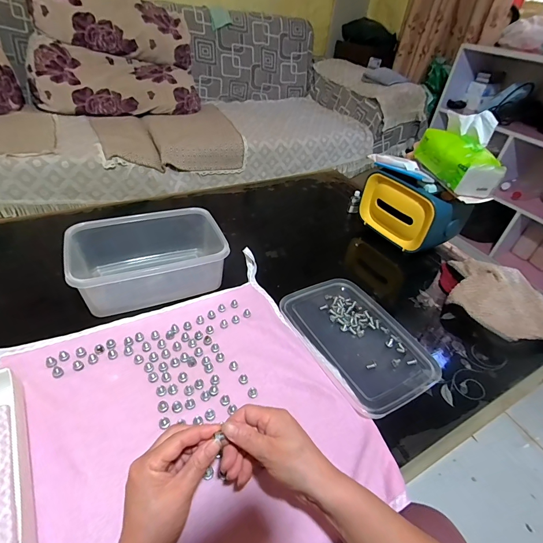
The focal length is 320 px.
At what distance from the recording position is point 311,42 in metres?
2.156

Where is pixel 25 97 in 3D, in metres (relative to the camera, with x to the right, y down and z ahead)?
(-1.085, -0.769, 1.422)

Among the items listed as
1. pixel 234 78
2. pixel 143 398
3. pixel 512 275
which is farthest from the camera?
pixel 234 78

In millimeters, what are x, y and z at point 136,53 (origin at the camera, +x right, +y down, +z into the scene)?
(-631, -1020, 1508)

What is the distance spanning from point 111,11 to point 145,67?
0.231m

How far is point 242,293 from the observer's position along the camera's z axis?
0.567 metres

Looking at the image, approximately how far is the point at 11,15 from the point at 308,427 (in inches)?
77.25

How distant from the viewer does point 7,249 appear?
605mm

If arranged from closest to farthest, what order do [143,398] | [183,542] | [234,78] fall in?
1. [183,542]
2. [143,398]
3. [234,78]

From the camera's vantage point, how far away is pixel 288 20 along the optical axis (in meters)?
2.032

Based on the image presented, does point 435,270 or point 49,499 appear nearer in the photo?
point 49,499

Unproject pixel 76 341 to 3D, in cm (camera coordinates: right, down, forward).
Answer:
(-28.2, 10.1, 46.6)

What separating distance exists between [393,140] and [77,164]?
169.1 cm

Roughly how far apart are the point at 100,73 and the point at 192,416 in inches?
62.40

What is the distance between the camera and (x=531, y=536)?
0.723m

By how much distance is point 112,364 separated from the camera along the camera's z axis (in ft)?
1.464

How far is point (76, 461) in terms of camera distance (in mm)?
354

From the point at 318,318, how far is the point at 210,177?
1.027 m

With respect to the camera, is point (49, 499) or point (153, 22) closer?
point (49, 499)

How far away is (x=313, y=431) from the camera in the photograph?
0.407m

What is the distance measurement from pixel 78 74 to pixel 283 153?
3.063 ft

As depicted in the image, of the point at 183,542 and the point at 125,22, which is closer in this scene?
the point at 183,542

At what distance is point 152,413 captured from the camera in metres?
0.399
